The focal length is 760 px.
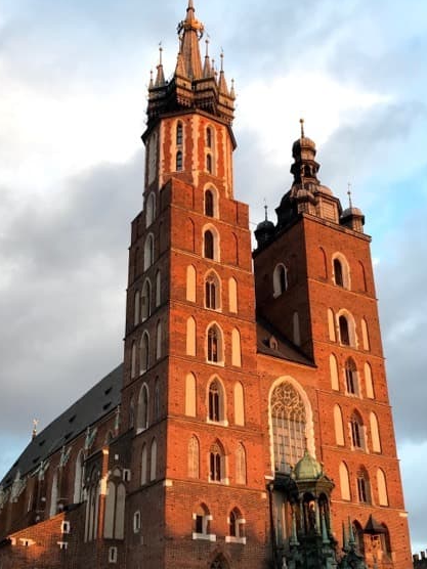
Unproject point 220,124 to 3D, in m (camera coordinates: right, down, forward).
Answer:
(0.42, -9.46, 45.38)

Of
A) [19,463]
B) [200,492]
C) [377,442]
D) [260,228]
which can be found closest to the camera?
[200,492]

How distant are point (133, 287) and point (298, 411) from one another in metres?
11.4

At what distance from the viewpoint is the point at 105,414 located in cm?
4613

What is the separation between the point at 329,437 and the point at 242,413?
5404 millimetres

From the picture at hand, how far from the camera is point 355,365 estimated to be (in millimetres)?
41932

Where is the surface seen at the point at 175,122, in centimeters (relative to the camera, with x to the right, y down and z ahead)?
(-221, -944, 4472)

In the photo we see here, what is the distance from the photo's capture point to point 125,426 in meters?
37.9

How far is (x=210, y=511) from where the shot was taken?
32624 mm

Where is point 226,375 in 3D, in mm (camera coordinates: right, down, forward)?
(645, 4392, 36468)

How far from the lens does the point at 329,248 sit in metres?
45.0

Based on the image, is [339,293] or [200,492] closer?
[200,492]

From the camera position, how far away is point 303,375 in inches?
1554

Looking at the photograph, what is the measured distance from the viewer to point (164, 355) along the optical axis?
117ft

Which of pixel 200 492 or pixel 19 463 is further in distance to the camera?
pixel 19 463

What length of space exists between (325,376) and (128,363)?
1049cm

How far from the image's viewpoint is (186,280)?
3829cm

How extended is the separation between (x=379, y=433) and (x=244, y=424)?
29.1 ft

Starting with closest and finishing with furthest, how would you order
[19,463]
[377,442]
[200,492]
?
[200,492]
[377,442]
[19,463]

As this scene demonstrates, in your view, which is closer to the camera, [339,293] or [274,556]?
[274,556]

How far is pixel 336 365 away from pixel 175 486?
13.0 metres

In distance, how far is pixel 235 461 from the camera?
113 ft

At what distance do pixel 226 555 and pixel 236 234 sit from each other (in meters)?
17.3
